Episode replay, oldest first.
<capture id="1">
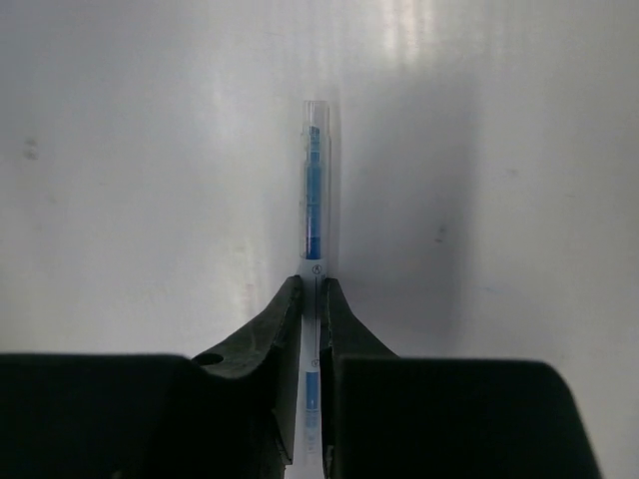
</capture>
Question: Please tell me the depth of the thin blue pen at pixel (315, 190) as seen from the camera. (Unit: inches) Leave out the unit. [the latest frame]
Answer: 5.4

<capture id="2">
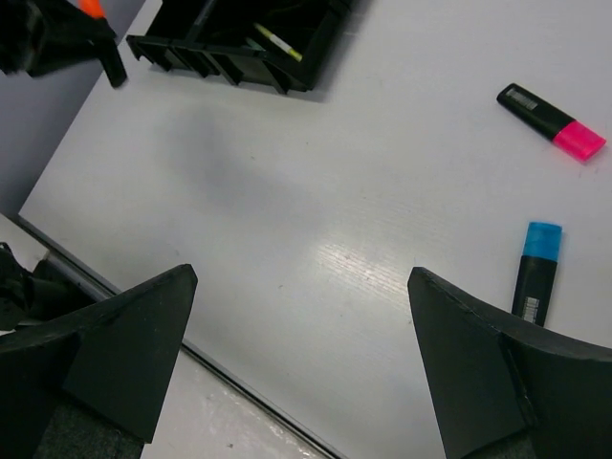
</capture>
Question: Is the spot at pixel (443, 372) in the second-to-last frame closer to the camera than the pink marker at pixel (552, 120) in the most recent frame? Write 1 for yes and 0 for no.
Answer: 1

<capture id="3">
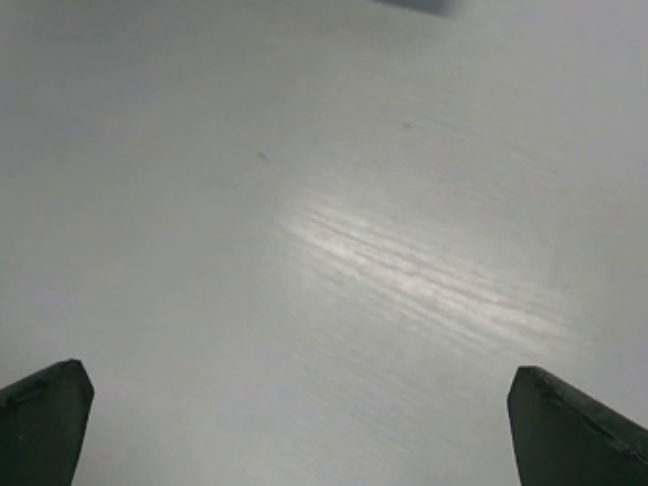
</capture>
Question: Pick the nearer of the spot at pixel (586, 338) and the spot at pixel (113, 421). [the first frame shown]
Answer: spot at pixel (113, 421)

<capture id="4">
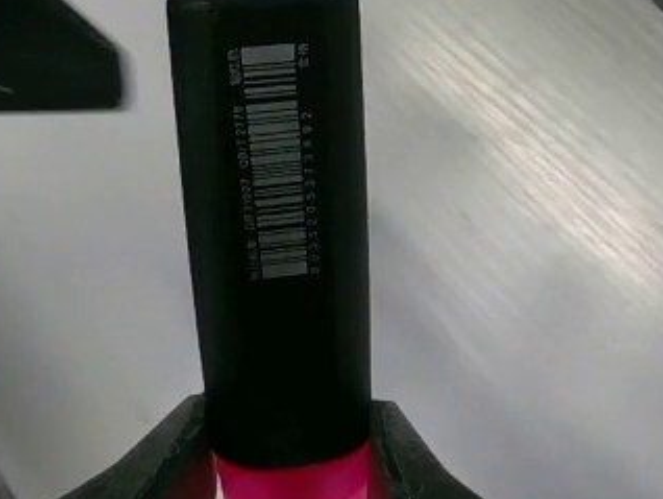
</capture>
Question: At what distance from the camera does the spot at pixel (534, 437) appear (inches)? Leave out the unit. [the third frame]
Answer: 5.1

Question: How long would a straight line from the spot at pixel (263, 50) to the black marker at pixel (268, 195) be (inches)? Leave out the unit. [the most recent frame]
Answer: 0.8

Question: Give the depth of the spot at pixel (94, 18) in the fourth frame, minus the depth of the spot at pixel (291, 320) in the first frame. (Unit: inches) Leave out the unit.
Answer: 10.9

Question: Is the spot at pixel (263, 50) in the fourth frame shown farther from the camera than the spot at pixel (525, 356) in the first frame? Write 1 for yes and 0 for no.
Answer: 0

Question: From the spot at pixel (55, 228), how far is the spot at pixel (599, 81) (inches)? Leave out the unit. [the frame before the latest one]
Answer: 12.0

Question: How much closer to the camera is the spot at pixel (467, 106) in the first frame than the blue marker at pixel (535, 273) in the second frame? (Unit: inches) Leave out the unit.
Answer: 7.6

